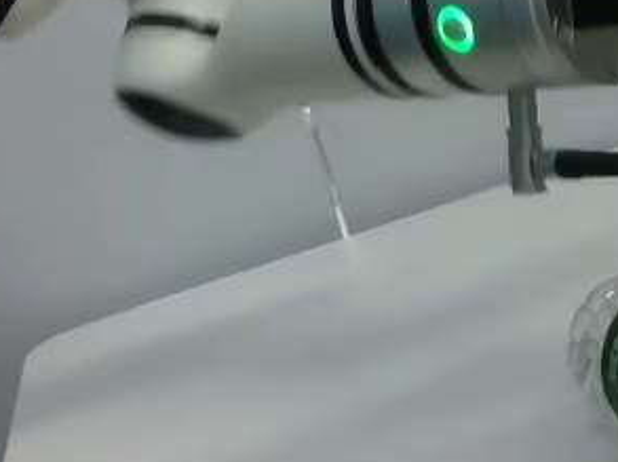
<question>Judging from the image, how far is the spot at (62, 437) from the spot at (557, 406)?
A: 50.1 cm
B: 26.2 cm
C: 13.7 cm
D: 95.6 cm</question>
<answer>B</answer>
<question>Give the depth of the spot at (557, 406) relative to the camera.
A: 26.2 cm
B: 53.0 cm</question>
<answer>B</answer>
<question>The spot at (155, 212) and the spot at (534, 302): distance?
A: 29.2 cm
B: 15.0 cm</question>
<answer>A</answer>
